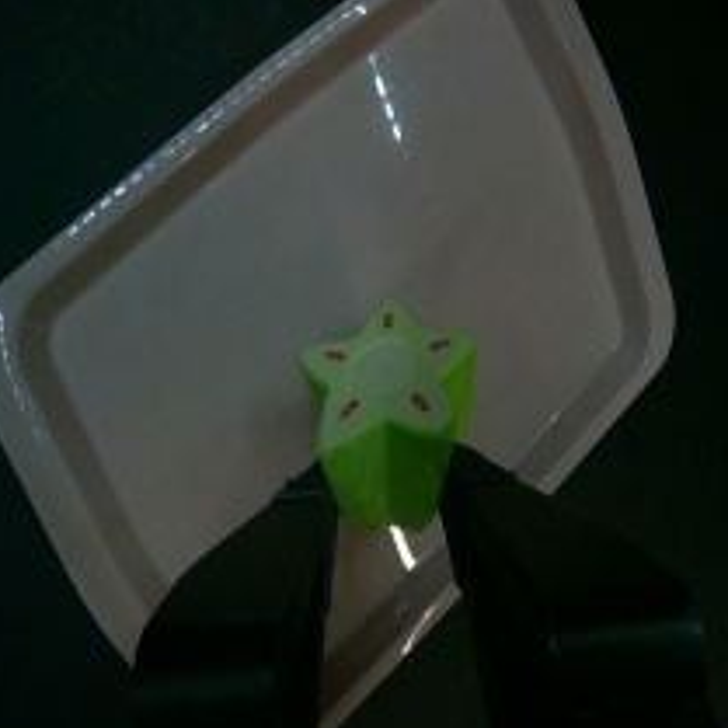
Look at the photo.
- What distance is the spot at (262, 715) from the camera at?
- 6.9 cm
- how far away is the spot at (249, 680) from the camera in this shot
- 6.9 cm
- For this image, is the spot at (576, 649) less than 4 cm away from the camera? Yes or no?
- no
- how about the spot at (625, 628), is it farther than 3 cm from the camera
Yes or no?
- yes
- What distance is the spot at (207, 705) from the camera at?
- 6.8 cm
